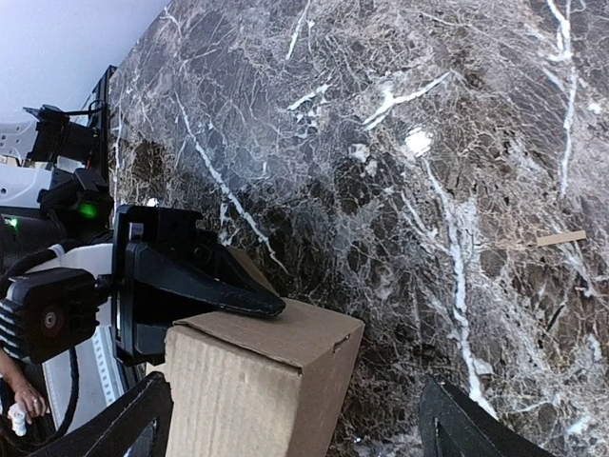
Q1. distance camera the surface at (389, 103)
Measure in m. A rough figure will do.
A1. 0.21 m

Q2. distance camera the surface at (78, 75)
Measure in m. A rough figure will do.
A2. 0.55 m

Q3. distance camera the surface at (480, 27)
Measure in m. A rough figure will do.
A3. 0.17 m

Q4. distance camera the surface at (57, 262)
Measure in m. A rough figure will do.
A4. 0.14 m

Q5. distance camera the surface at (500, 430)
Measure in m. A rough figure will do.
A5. 0.06 m

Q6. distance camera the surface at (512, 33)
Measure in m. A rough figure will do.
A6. 0.16 m

